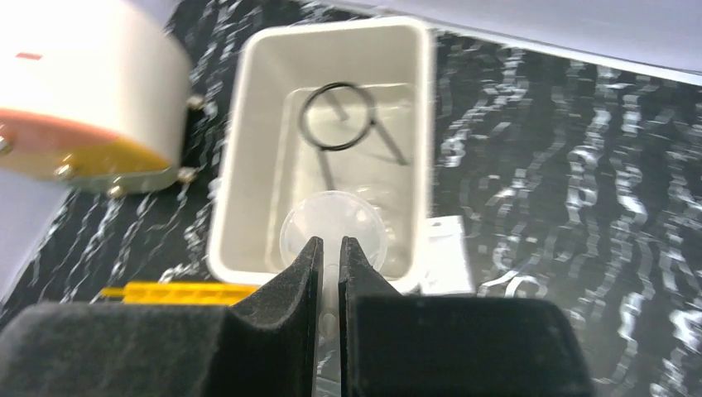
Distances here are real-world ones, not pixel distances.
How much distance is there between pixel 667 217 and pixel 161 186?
650 millimetres

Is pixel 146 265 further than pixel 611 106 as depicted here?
Yes

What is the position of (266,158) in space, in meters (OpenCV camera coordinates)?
(-0.107, -0.055, 0.454)

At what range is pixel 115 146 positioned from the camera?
388 mm

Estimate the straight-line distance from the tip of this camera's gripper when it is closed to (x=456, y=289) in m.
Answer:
0.326

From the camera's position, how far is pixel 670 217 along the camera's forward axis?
411 mm

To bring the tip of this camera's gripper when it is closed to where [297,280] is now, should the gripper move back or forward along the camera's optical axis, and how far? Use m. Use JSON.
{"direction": "back", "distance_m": 0.056}

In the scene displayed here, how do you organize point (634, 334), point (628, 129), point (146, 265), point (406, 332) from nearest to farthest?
point (406, 332) < point (634, 334) < point (628, 129) < point (146, 265)

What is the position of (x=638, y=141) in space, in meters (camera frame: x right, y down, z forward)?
(0.354, -0.075, 0.438)

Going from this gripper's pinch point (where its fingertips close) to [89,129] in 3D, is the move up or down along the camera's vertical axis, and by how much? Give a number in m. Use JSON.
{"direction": "up", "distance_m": 0.091}

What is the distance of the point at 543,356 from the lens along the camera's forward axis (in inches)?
1.22

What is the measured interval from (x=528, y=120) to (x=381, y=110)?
19.8 centimetres

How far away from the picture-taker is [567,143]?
17.92 inches

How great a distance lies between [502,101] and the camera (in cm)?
48.7

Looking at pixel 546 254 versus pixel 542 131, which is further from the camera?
pixel 542 131

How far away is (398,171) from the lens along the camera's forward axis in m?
0.488

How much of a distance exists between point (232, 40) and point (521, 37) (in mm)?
461

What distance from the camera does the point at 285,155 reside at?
0.495 m

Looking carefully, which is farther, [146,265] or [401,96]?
[146,265]

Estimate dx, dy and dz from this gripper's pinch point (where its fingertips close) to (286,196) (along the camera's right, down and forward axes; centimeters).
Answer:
(-8.1, -2.6, 34.6)

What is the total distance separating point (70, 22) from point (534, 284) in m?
0.582

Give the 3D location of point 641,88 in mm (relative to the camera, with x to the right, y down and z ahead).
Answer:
(370, -146, 454)

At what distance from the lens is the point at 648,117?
0.443 metres

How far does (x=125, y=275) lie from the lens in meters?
0.538

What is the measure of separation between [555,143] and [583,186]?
6.4 cm

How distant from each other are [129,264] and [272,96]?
1.113 ft

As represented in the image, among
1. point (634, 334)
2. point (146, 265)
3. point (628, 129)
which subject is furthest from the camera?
point (146, 265)
